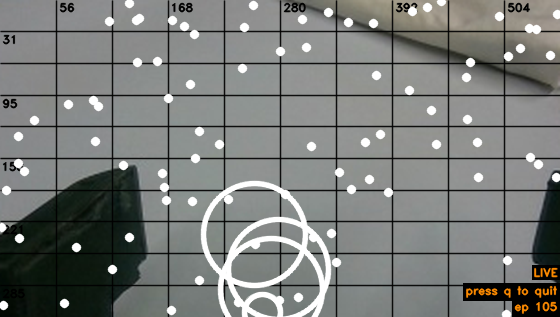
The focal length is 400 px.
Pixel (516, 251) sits 148mm from the camera.
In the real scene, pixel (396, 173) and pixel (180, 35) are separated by 165mm, point to point.
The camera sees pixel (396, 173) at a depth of 176mm.
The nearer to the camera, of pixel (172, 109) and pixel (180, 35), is pixel (172, 109).
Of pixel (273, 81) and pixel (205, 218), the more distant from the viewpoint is pixel (273, 81).
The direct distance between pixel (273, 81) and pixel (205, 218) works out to 94mm.
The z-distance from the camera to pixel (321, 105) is 208mm.
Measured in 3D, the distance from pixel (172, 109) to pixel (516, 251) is 171mm.
